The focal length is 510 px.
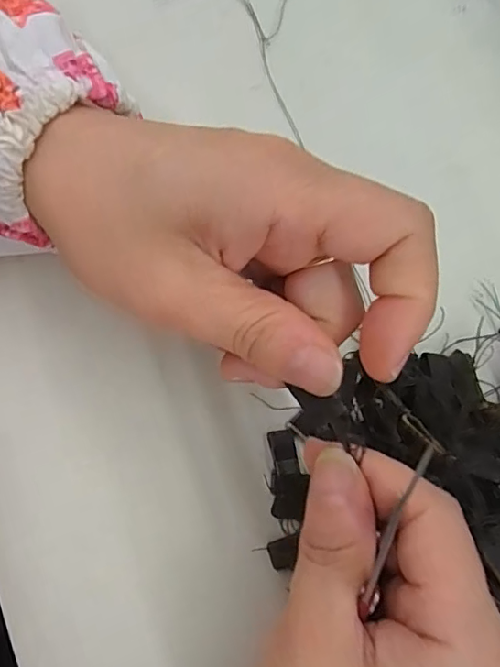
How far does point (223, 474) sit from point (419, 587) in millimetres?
94

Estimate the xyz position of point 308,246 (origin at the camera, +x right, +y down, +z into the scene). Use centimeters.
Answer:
(1.4, -2.1, 13.3)

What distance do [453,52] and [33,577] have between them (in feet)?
0.970

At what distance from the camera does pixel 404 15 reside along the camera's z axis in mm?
262

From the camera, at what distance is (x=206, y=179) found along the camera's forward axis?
125mm

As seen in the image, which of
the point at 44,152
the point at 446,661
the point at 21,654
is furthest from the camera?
the point at 21,654

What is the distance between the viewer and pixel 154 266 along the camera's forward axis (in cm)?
12.8

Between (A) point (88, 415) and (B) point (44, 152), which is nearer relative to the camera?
(B) point (44, 152)

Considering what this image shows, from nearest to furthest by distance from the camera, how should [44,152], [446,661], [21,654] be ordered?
[446,661] < [44,152] < [21,654]

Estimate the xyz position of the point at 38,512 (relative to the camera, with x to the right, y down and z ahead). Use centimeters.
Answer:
(-8.3, 7.1, 19.0)

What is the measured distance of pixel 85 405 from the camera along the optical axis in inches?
7.96

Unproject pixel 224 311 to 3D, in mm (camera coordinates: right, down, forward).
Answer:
(-7, -5, 135)

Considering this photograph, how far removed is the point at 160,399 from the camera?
20.5 centimetres

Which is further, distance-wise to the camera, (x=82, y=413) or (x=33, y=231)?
(x=82, y=413)

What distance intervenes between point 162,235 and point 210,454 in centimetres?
10.5

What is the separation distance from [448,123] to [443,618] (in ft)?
0.702

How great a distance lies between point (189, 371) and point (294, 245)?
0.297 feet

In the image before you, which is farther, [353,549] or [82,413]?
[82,413]

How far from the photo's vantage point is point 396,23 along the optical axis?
26.1 centimetres

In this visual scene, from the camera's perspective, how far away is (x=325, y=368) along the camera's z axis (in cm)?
13.6

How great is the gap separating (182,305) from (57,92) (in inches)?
2.67

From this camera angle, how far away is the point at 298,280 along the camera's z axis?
14.6 cm

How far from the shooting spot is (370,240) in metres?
0.126
